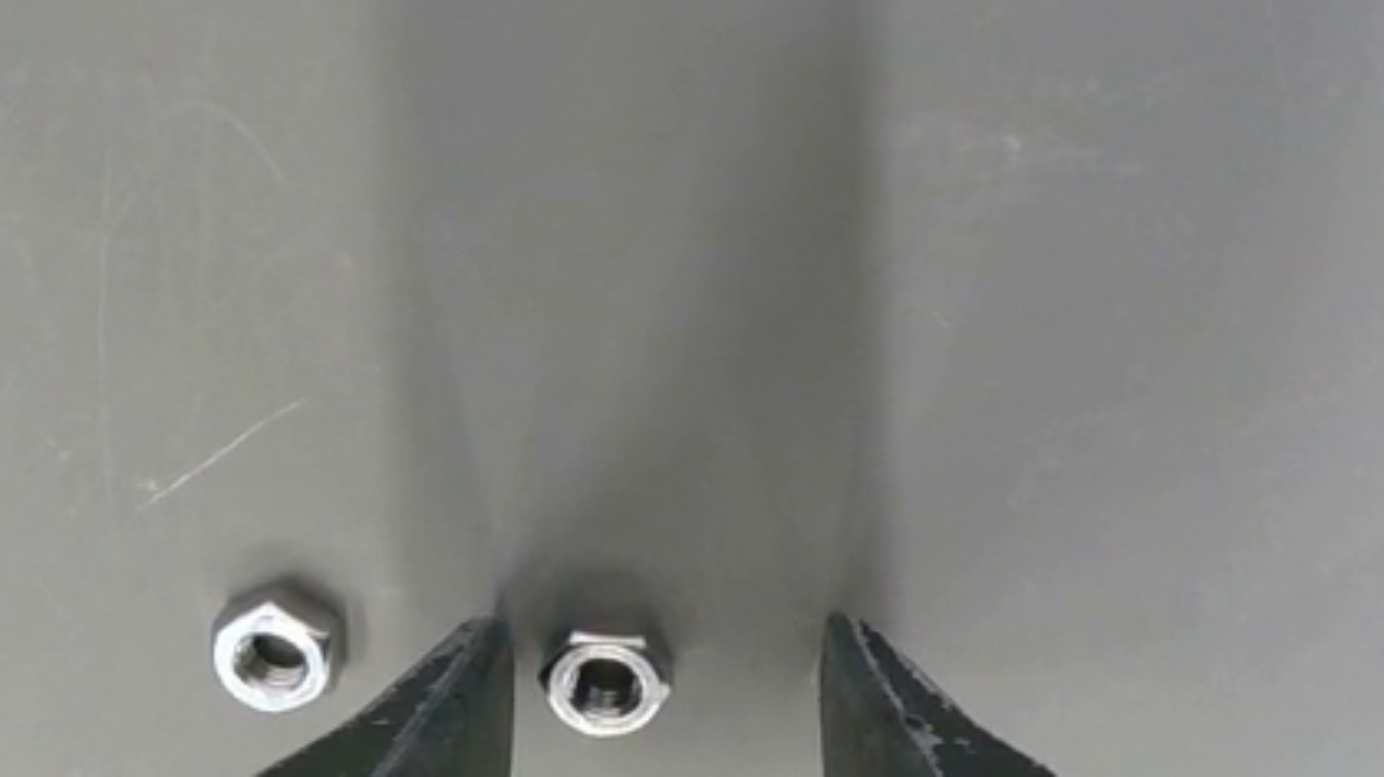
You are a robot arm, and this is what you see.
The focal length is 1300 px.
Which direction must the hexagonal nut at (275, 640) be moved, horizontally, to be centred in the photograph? Right
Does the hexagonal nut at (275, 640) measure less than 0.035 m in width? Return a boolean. True
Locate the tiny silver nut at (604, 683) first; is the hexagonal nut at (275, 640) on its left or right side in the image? Left
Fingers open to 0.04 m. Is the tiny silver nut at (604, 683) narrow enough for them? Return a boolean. True
